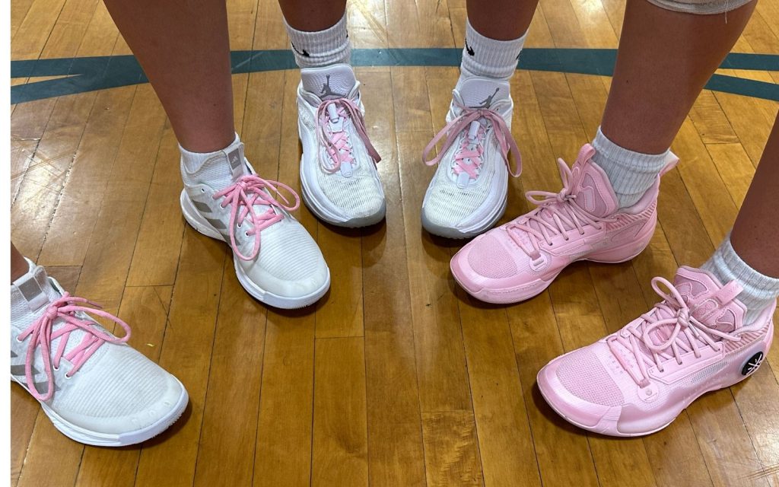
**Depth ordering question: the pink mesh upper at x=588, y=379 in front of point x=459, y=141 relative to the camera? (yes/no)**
yes

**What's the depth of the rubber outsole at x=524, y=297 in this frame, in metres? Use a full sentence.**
The rubber outsole at x=524, y=297 sits 0.962 metres from the camera.

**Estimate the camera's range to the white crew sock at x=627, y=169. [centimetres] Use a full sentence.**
Relative to the camera, the white crew sock at x=627, y=169 sits at a depth of 90.4 centimetres.

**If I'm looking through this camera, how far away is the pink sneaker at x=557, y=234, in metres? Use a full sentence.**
In this image, the depth of the pink sneaker at x=557, y=234 is roughly 0.960 metres.

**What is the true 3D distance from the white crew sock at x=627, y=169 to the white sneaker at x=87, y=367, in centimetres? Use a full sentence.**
From the white crew sock at x=627, y=169 to the white sneaker at x=87, y=367 it is 58.3 centimetres.

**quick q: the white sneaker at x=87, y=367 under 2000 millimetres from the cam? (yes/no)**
yes

